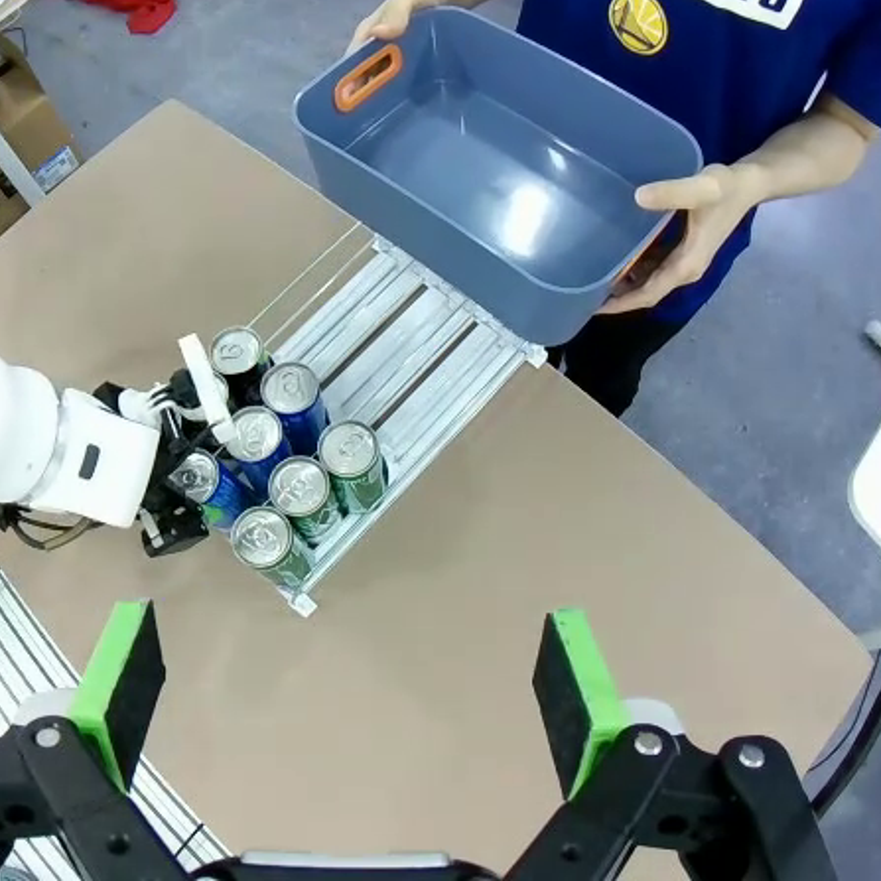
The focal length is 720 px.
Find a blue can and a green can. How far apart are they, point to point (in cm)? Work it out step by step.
Blue can: pixel (288, 387), depth ≈ 63.1 cm
Green can: pixel (349, 452), depth ≈ 60.2 cm
Difference in the image plane ≈ 7.7 cm
Depth difference = 63.1 - 60.2 = 2.9 cm
Total distance = √(difference in the image plane² + depth difference²) = √(7.7² + 2.9²) = 8.2 cm
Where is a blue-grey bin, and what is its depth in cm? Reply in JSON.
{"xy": [468, 142], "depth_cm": 60.6}
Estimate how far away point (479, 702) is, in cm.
64.1
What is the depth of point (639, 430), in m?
1.615
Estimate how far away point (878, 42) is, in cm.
39.5
